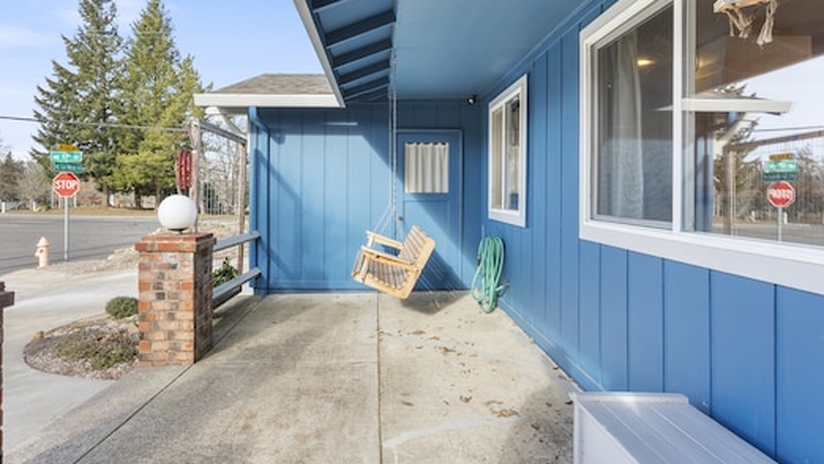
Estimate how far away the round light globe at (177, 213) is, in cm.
321.1
